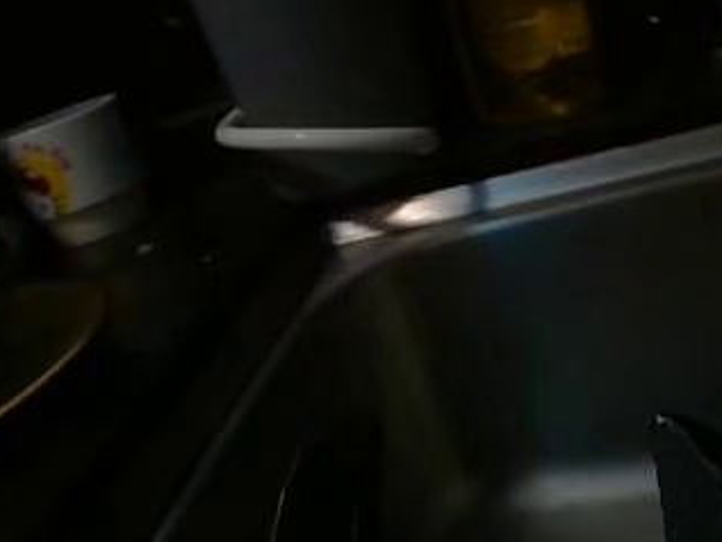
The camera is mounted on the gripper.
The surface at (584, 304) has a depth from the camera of 49.7 cm.
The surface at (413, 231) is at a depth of 51.6 cm.
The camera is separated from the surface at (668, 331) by 49.1 cm.
